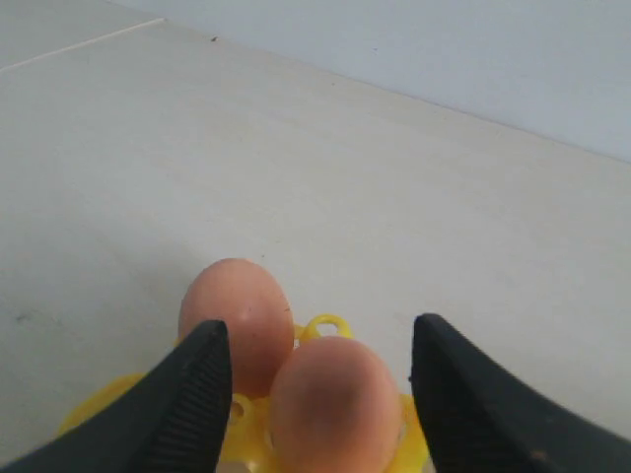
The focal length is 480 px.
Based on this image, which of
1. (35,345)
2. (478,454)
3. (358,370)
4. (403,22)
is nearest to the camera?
(478,454)

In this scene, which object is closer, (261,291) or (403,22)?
(261,291)

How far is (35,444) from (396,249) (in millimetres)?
198

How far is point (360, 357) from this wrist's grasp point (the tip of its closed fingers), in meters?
0.035

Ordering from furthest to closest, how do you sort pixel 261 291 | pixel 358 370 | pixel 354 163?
pixel 354 163 > pixel 261 291 > pixel 358 370

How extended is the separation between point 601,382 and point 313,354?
14.2 cm

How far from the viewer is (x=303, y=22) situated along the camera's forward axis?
478mm

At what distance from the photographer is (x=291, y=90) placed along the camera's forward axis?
0.457 meters

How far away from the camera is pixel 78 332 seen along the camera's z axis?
249 mm

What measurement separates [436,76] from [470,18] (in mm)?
55

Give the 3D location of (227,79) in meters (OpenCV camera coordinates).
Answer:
(-0.086, -0.138, 0.486)

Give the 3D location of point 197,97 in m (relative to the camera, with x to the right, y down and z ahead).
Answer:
(-0.109, -0.113, 0.458)

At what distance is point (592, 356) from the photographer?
0.223 meters

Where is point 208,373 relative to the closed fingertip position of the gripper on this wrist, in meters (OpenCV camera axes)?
(-0.023, -0.002, -0.021)

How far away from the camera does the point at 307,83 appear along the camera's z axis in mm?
466

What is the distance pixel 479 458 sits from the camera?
0.256 ft

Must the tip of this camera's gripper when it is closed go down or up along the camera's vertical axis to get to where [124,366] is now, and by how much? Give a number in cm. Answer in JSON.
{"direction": "down", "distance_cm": 3.7}

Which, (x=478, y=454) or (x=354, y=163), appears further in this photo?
(x=354, y=163)

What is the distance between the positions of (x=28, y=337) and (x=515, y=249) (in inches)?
10.40

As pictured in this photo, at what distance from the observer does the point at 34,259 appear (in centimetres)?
29.3

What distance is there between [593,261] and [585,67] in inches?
5.55

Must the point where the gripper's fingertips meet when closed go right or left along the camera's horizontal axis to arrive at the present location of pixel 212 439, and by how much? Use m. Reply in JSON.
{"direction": "left", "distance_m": 0.023}

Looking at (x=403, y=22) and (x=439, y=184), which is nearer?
(x=439, y=184)

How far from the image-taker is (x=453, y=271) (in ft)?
0.877

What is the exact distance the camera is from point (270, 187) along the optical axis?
33.8cm

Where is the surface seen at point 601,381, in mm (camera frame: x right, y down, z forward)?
(125, 71, 213)

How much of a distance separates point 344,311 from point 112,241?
153 millimetres
